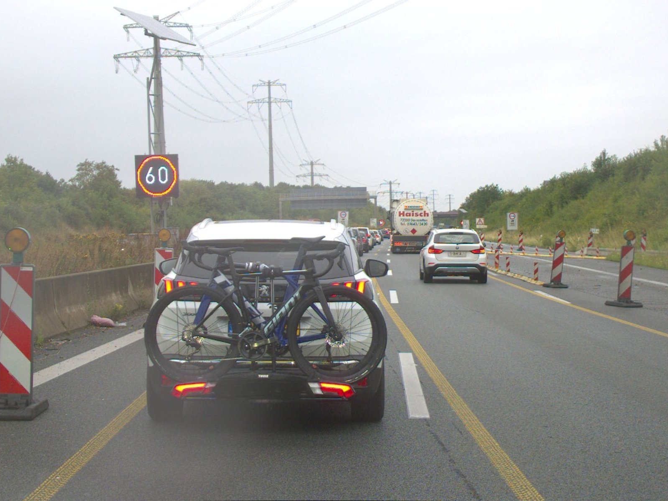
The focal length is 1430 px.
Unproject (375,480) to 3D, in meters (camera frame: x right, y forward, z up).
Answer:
(0.26, 8.86, -1.42)

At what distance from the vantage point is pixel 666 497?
8.09m

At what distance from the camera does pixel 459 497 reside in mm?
8110

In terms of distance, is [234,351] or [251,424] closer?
[251,424]

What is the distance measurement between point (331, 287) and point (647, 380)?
534 centimetres

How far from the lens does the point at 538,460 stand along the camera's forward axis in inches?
369

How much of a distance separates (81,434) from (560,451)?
383 centimetres

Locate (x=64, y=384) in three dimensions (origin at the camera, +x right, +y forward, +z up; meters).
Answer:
(-2.59, 13.72, -1.28)

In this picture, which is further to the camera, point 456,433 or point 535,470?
point 456,433

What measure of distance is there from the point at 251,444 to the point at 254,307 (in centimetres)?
93

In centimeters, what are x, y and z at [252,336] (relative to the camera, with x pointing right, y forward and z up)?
(-54, 947, -57)

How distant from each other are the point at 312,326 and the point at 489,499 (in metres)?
2.56

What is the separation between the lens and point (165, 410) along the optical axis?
10.8 m

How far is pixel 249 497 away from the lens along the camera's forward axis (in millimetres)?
8201

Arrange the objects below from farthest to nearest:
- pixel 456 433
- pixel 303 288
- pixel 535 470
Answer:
pixel 456 433 > pixel 303 288 > pixel 535 470

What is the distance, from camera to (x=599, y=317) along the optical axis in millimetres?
24646

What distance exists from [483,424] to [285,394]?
225 cm

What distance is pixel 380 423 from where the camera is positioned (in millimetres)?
10252

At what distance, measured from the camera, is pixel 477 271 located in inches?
1537

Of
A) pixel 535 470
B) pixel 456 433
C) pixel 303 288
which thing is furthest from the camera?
pixel 456 433

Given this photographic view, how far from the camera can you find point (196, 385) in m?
9.60

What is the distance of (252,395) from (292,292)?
97cm
